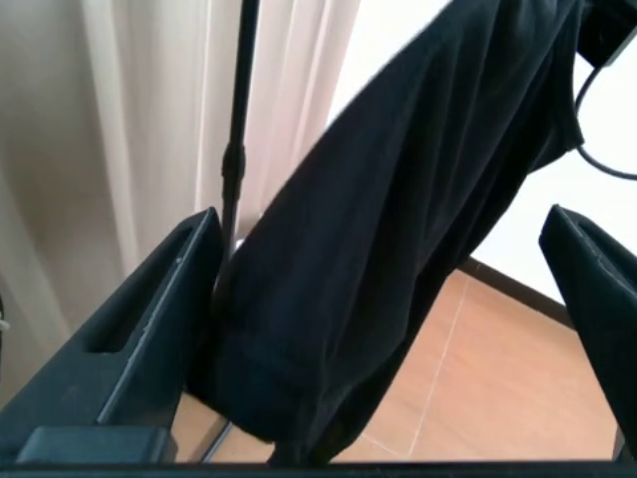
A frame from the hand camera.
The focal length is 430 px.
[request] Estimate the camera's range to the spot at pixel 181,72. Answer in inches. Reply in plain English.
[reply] The distance between the lens and the spot at pixel 181,72 is 29.6 inches.
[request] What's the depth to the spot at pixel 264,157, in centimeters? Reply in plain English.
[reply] The spot at pixel 264,157 lies at roughly 133.2 centimeters from the camera.
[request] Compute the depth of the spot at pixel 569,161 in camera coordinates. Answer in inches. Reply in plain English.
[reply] The camera sees the spot at pixel 569,161 at a depth of 50.4 inches.
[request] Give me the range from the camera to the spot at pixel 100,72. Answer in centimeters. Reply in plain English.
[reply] The range from the camera to the spot at pixel 100,72 is 62.8 centimeters.
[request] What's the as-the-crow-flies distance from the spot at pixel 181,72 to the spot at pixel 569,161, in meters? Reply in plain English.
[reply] Taking depth into account, the spot at pixel 181,72 and the spot at pixel 569,161 are 1.151 meters apart.
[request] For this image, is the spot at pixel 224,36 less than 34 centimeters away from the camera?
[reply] No
